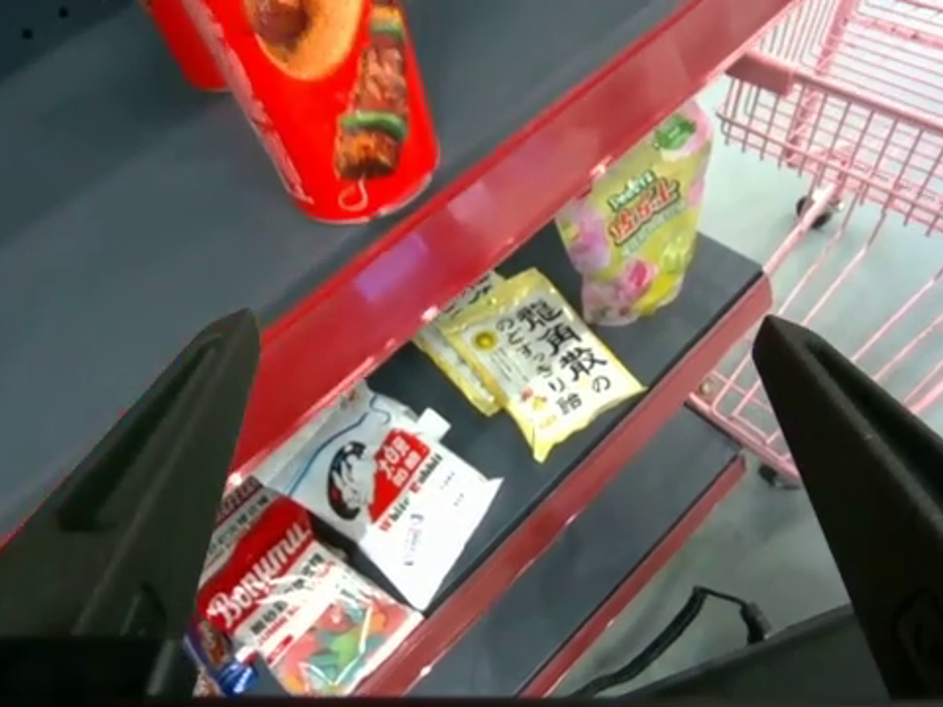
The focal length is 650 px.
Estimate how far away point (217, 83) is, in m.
0.33
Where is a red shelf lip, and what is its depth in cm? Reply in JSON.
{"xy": [352, 323], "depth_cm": 24.9}
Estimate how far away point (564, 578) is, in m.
0.96
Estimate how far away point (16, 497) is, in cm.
22.1
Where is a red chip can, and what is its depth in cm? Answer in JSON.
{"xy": [313, 55], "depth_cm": 19.4}
